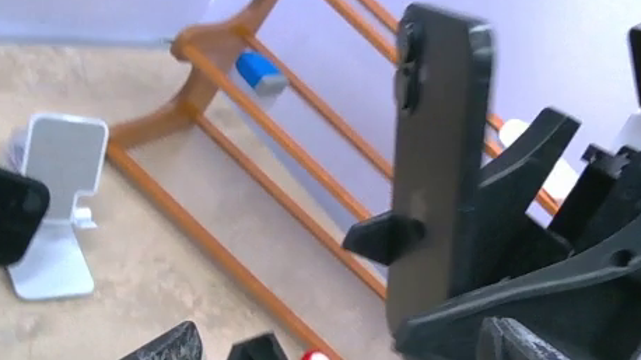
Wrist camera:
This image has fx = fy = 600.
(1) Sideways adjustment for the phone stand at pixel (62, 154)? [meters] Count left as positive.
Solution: +0.261
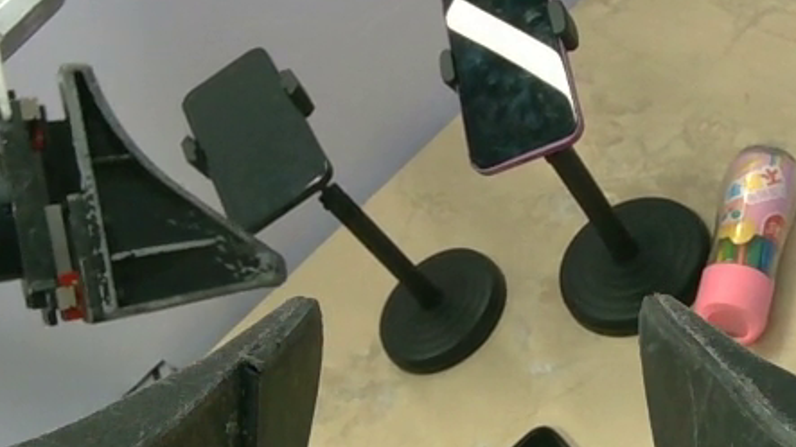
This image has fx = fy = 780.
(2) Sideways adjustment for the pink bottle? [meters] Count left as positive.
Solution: -0.167
